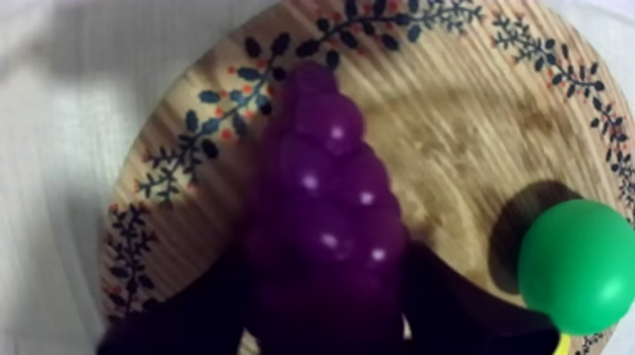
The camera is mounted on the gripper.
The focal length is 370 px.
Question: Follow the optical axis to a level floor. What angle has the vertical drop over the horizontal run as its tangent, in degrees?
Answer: 77

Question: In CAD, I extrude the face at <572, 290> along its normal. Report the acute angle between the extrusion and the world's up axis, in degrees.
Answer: 46

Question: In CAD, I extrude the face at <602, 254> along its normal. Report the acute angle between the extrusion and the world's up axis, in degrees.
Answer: 43

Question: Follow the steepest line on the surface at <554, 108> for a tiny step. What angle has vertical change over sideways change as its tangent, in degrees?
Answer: 9

